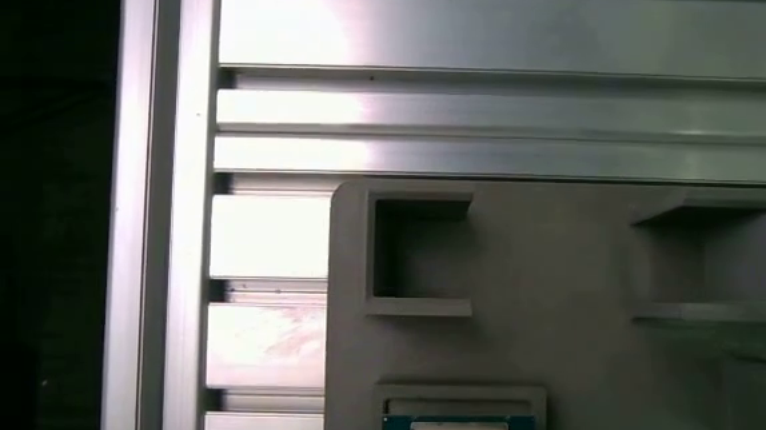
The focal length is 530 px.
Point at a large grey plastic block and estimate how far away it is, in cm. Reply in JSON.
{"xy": [715, 255], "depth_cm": 18.2}
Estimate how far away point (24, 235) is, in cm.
101.3
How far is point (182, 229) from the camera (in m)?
0.20
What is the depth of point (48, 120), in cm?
102.0
